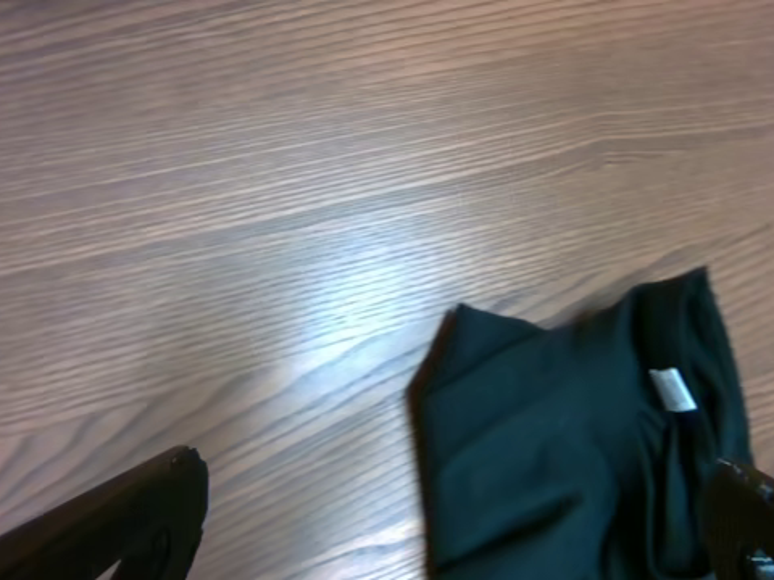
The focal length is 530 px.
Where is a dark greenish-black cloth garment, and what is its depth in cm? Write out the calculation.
Position in the image: (565, 468)
Edge pixels: (422, 453), (745, 418)
Size in the image = sqrt((745 - 422)^2 + (453 - 418)^2) = 325 px
Real size ≈ 21.0 cm
Depth = focal length * real size / size in the image = 530 * 21.0 / 325 = 34.2 cm
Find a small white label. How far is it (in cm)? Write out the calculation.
Position in the image: (673, 389)
Edge pixels: (662, 369), (683, 411)
Size in the image = sqrt((683 - 662)^2 + (411 - 369)^2) = 47 px
Real size ≈ 2.8 cm
Depth = focal length * real size / size in the image = 530 * 2.8 / 47 = 31.6 cm
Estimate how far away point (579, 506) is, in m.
0.334
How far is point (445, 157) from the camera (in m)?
0.384
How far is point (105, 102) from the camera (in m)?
0.321
